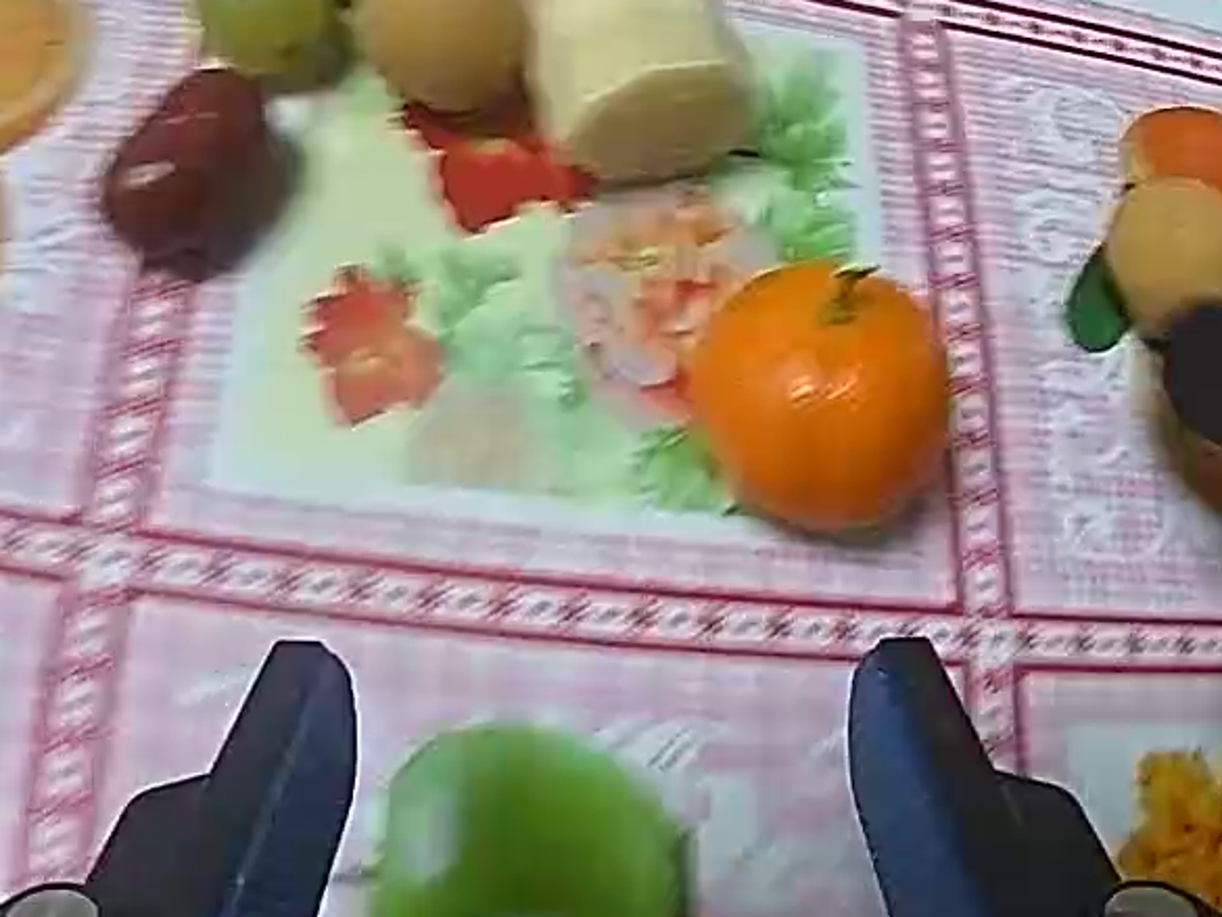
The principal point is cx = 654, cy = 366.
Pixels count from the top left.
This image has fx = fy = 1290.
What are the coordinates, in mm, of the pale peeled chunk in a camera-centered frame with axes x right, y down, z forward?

[5, -41, 184]

